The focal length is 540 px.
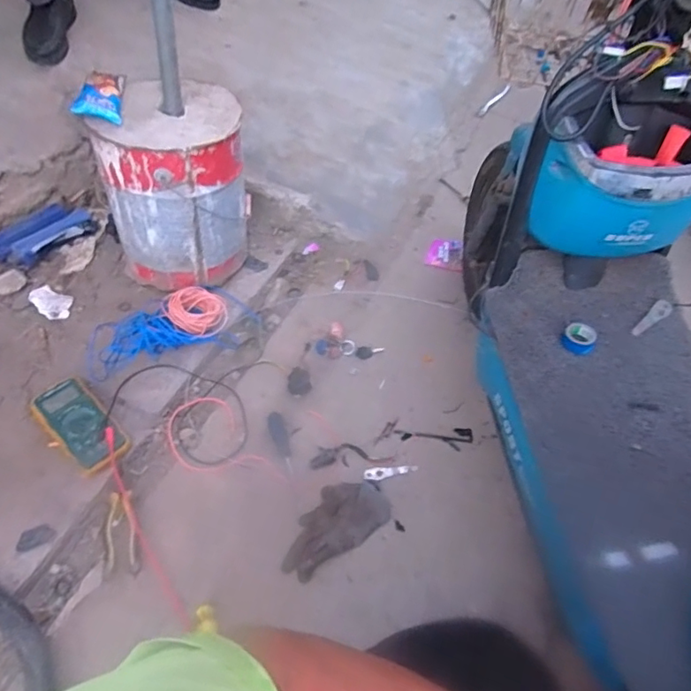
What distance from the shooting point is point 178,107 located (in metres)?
1.027

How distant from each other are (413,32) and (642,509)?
6.202 feet

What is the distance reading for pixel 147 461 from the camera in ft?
3.325

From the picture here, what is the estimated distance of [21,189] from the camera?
51.39 inches

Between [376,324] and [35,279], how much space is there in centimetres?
78.8

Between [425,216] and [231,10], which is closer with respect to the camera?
[425,216]

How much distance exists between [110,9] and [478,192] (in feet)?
3.818

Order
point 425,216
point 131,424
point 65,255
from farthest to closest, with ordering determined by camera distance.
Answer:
point 425,216 > point 65,255 > point 131,424

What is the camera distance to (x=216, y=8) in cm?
172.0

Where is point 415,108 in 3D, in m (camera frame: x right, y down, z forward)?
(0.223, -0.755, 1.703)

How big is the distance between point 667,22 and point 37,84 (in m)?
1.433

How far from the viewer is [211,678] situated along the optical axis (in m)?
0.291

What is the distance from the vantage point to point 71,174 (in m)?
1.413

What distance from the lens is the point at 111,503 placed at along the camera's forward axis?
920 mm

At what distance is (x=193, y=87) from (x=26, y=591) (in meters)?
0.976

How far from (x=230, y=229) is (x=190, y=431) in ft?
1.434

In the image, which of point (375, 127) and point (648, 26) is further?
point (375, 127)

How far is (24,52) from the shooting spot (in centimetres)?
139.9

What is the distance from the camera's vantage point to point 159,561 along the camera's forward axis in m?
0.886

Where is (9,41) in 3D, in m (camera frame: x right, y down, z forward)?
(-0.883, -0.799, 1.406)

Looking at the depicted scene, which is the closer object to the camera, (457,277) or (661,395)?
(661,395)

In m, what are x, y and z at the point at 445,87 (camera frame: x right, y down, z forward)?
(0.341, -0.879, 1.821)

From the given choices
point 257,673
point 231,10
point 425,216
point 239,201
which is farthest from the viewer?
point 231,10
